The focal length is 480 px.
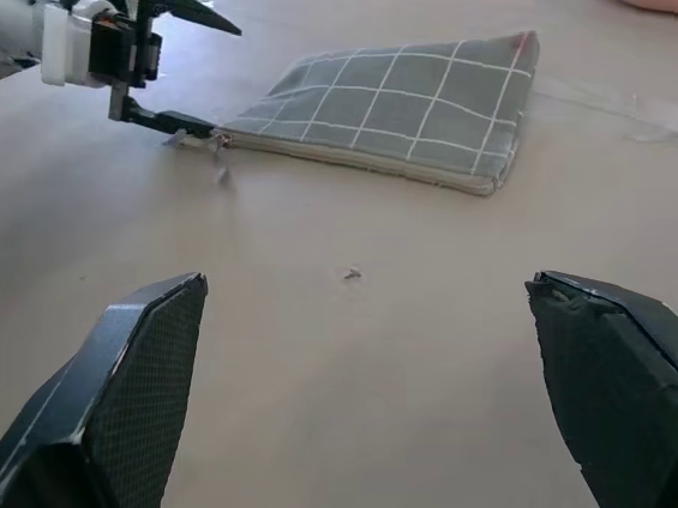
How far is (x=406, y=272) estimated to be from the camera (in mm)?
238

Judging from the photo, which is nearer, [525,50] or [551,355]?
[551,355]

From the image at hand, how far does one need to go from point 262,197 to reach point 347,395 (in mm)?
160

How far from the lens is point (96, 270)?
0.944 ft

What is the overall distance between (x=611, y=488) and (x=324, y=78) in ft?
1.11

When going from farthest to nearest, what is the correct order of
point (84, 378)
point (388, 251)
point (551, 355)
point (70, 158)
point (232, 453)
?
1. point (70, 158)
2. point (388, 251)
3. point (232, 453)
4. point (551, 355)
5. point (84, 378)

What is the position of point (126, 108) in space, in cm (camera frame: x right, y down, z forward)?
(-16.4, -11.3, 35.5)

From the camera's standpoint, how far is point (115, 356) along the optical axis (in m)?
0.06

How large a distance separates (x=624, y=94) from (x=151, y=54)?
0.34 metres

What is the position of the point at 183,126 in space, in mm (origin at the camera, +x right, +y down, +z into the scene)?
(-124, -101, 367)

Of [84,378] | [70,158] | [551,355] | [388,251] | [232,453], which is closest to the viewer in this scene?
[84,378]

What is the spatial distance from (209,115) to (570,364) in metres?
0.39

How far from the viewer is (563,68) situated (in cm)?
35.8

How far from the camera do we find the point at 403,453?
0.553 feet

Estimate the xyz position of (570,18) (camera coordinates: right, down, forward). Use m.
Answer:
(0.204, -0.208, 0.415)

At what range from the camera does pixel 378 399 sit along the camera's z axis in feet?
0.62

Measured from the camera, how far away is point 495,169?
27.5 centimetres

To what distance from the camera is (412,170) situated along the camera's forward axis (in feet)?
0.95

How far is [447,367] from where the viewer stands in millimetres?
191

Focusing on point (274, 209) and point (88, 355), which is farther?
point (274, 209)

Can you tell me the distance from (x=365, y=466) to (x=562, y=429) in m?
0.10

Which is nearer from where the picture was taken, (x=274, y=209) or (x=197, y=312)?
(x=197, y=312)

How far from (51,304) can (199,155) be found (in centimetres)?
15.7
